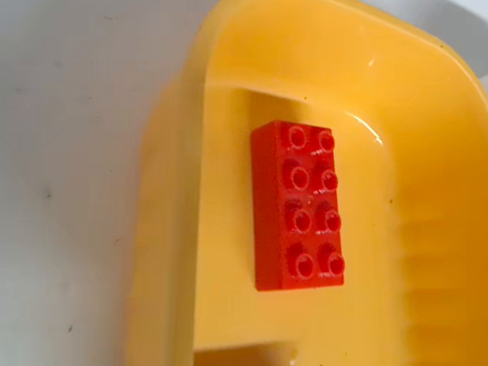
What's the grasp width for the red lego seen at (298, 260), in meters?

I'd put it at 0.035 m.

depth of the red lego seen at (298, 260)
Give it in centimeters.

Depth: 19.0 cm.

